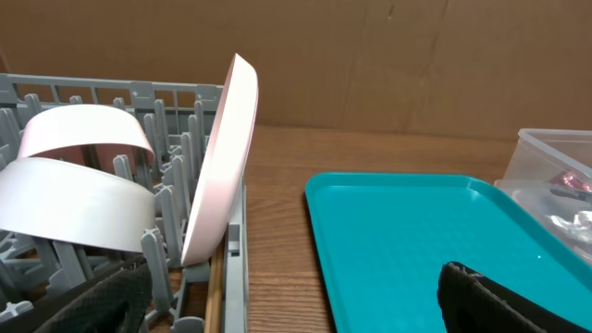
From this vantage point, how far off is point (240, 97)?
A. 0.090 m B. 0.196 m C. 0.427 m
B
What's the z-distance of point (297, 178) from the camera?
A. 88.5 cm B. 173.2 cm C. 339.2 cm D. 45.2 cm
D
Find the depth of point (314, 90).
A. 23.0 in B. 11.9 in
A
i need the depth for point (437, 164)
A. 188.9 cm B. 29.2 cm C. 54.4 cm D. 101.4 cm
C
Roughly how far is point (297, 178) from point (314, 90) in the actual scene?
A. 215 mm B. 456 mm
A
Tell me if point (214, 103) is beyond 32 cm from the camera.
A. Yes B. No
A
